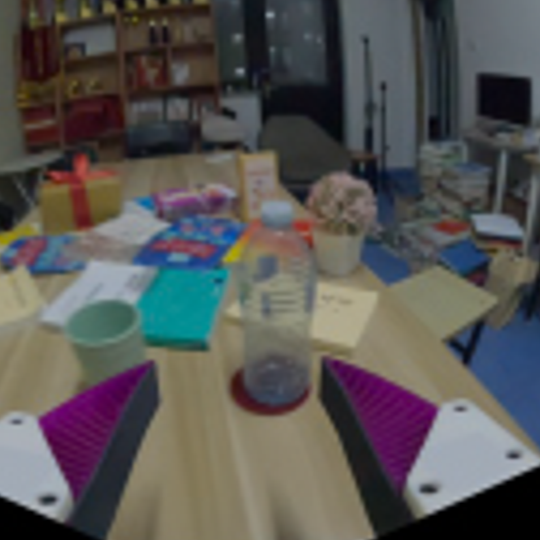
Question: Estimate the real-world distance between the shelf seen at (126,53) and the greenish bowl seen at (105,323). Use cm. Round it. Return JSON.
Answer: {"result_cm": 312}

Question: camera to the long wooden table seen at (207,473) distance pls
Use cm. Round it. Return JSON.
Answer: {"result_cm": 31}

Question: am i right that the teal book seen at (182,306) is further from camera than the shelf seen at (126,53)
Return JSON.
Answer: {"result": false}

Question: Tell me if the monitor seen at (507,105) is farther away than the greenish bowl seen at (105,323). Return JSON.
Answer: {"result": true}

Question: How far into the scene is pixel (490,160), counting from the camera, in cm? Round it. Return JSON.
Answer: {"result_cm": 246}

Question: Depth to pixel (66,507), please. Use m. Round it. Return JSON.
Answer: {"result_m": 0.06}

